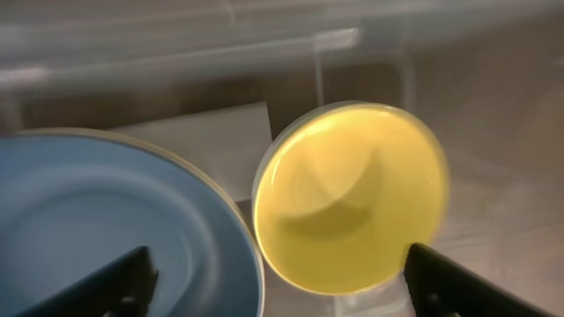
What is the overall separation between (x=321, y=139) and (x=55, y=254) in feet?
0.637

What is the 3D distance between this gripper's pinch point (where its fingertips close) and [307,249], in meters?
0.114

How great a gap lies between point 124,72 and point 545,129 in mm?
351

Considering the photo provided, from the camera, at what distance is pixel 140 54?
0.188m

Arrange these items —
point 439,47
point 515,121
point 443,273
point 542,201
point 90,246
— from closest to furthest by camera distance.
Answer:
point 443,273 < point 90,246 < point 439,47 < point 515,121 < point 542,201

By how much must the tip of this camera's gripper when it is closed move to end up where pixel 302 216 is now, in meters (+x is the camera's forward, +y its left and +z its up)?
(0.116, -0.015, -0.008)

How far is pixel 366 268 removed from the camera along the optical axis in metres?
0.199

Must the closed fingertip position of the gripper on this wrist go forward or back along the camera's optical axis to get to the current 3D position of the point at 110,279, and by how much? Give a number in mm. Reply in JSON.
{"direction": "back", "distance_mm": 25}

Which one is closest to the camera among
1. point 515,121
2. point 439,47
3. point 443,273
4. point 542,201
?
point 443,273

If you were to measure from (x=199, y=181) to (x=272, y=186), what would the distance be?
0.200 ft

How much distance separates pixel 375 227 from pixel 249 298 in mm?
101

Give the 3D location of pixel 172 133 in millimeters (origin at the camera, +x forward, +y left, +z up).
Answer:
(201, 78, 18)

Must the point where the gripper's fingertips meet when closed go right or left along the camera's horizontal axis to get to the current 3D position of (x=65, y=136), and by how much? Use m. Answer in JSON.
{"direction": "left", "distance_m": 0.100}

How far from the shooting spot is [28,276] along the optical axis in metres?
0.184

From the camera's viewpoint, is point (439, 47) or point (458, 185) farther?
point (458, 185)

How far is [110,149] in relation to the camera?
14.6 centimetres

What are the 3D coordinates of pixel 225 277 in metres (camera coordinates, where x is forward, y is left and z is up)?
(0.196, 0.040, -0.082)

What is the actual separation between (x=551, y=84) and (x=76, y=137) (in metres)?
0.353

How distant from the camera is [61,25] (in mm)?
177

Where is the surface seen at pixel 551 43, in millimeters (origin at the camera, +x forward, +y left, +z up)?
(236, -222, 96)

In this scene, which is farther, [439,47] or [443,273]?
[439,47]

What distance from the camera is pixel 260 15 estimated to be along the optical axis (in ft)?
0.634

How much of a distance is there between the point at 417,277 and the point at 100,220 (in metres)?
0.191

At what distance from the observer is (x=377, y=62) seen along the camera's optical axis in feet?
0.702

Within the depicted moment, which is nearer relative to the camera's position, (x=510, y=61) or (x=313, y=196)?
(x=313, y=196)

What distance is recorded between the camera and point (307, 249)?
20.4 centimetres

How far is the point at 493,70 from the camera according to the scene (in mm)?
234
